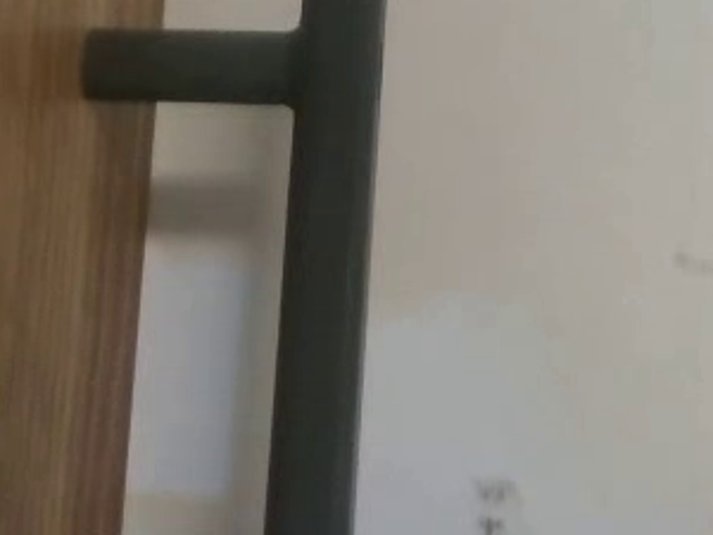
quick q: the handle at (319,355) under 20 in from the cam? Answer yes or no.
Yes
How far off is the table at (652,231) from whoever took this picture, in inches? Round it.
13 in
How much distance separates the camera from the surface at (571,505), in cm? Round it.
31 cm
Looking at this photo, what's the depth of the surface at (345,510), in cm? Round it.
25 cm
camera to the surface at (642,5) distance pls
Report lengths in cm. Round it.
33 cm
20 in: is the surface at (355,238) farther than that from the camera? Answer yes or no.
No
